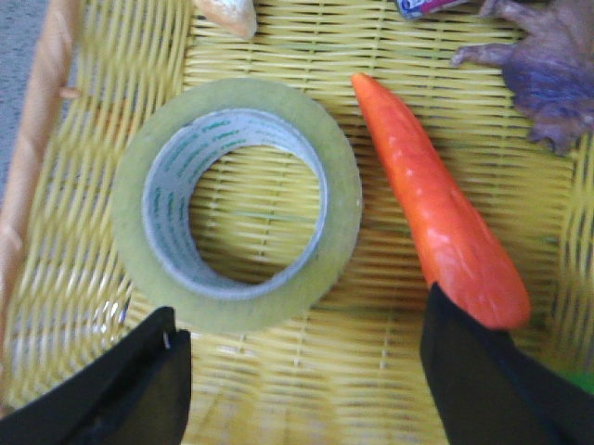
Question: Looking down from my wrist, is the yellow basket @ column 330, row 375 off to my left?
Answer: Nope

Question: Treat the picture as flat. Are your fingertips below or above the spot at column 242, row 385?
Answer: Above

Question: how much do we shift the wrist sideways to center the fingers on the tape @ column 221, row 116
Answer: Left 3.6 cm

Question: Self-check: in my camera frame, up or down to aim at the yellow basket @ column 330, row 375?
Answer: Down

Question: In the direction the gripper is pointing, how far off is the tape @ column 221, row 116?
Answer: 10.8 cm

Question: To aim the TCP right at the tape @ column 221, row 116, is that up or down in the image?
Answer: Up

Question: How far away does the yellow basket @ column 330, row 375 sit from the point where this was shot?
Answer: 22.8 cm

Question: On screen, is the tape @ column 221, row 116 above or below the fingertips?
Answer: Above

